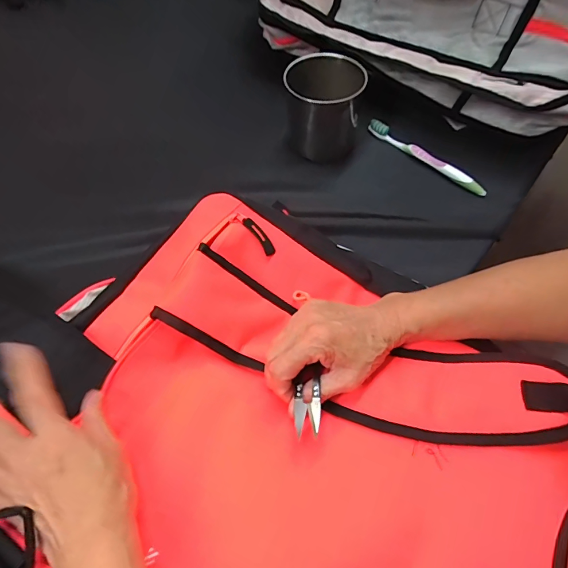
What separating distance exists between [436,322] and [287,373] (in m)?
0.140

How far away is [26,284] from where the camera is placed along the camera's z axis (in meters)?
0.429

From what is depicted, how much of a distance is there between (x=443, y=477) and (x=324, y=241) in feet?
0.816

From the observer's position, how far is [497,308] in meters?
0.328

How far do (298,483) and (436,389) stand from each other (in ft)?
0.481

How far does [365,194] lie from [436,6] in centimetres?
26.2

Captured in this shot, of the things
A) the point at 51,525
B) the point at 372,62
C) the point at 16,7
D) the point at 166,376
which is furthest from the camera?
the point at 16,7

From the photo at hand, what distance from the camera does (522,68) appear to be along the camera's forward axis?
471 millimetres

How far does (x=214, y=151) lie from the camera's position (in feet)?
2.961

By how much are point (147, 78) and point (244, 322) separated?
29.02 inches

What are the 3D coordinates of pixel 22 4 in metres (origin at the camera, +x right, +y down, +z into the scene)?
(-0.511, -0.546, 0.742)

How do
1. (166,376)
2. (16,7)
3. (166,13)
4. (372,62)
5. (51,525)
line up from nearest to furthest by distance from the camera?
(51,525) → (166,376) → (372,62) → (16,7) → (166,13)

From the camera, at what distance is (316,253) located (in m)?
0.407

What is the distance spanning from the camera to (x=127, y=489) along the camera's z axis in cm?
27.4

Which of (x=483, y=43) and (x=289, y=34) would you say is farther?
(x=289, y=34)

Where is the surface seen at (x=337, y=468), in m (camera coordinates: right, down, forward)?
(0.046, 0.158, 0.325)

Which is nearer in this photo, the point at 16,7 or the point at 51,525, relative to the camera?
the point at 51,525

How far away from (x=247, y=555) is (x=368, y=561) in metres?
0.092

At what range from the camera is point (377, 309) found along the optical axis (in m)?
0.351

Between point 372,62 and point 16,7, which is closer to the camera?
point 372,62

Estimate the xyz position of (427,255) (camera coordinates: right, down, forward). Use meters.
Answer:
(0.172, -0.034, 0.456)

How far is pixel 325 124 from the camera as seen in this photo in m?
0.482

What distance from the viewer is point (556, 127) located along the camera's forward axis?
0.485m
